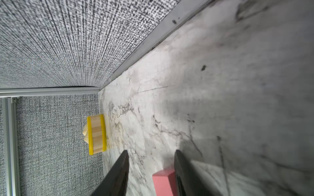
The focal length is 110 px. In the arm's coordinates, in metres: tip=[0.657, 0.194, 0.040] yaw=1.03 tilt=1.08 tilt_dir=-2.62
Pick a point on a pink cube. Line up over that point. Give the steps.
Pink cube: pixel (164, 182)
Spot straight below the gripper: (170, 149)
Error right in the image: about 0.007 m, after correcting for the viewing angle (in raw pixels, the point is left of the landing spot)
Error up in the image: about -0.019 m
Image right, in the arm's axes = (cos(yaw), sin(yaw)) = (cos(1.03), sin(1.03)) = (0.515, 0.857)
Image up, in the arm's axes = (-sin(yaw), cos(yaw)) = (-0.857, 0.515)
Move = error right * image right + error up * image up = 0.007 * (0.515, 0.857) + (-0.019) * (-0.857, 0.515) = (0.020, -0.004) m
New position = tip + move = (0.657, 0.194) + (0.020, -0.004) = (0.677, 0.190) m
Length of the move = sqrt(0.020^2 + (-0.004)^2) = 0.02040 m
Lined up to begin with (within 0.02 m)? 0.02040 >= 0.02, so no
